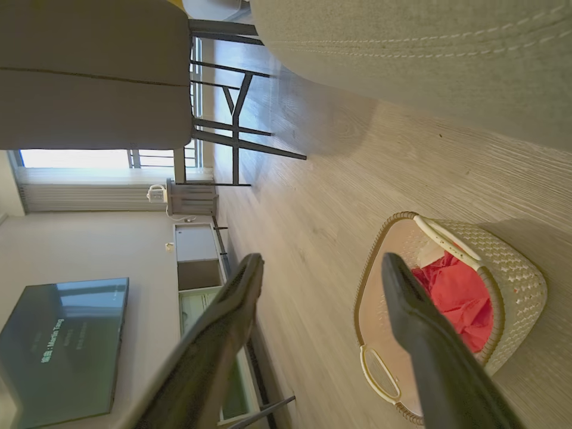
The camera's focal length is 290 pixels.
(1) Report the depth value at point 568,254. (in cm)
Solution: 32.7 cm.
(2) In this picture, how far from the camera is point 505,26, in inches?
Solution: 4.6 in.
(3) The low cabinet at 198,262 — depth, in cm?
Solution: 241.6 cm.
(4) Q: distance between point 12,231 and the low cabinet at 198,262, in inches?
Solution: 78.5 in.
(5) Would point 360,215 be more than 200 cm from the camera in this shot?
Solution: No.
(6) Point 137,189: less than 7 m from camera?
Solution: Yes.
